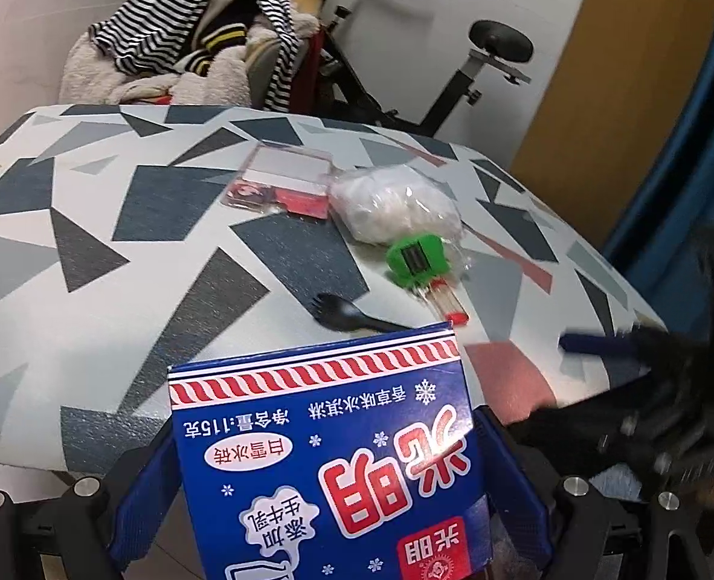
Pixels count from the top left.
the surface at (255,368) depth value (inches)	3.6
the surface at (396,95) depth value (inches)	51.7
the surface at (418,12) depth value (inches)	43.6
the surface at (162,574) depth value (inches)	18.6
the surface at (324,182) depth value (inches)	16.0
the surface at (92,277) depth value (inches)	8.7
